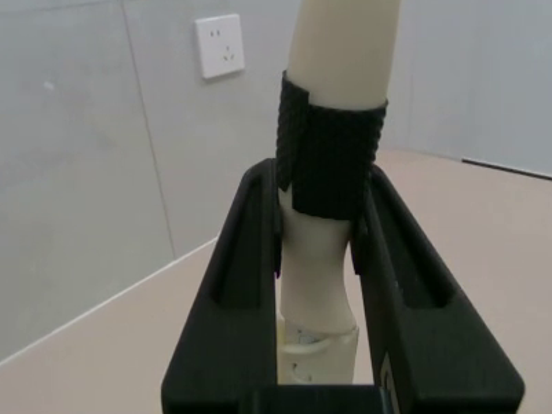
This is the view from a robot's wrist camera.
checking depth order, the spot at pixel x=541, y=72 or the spot at pixel x=329, y=72 nearer the camera?
spot at pixel x=329, y=72
checking depth order, the spot at pixel x=534, y=242 or the spot at pixel x=139, y=48 nearer the camera?
spot at pixel x=139, y=48
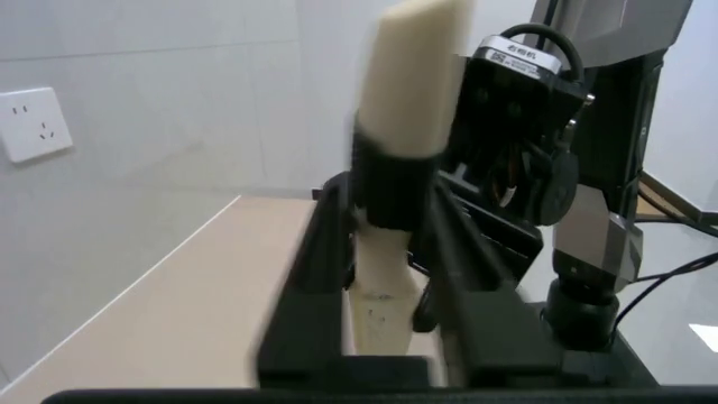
checking depth order, the spot at pixel x=24, y=157 or the spot at pixel x=145, y=45 nearer the camera?
spot at pixel x=24, y=157
checking depth order, the spot at pixel x=156, y=186 or the spot at pixel x=265, y=225 nearer the camera?
spot at pixel x=156, y=186
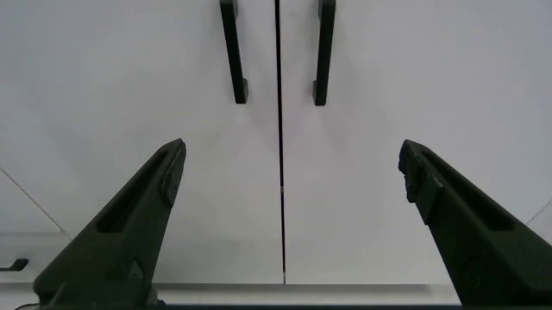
checking depth order, the spot at pixel x=114, y=128 or the spot at pixel x=494, y=271 nearer the camera?
spot at pixel x=494, y=271
checking depth order, the spot at pixel x=435, y=170 or the spot at pixel x=504, y=27 nearer the camera?
spot at pixel x=435, y=170
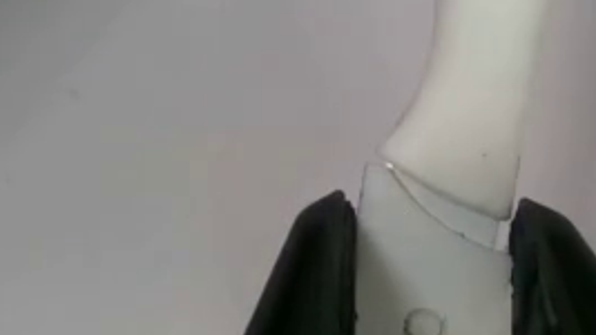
checking depth order, the spot at pixel x=3, y=121 or the spot at pixel x=559, y=123 nearer the camera?
spot at pixel x=559, y=123
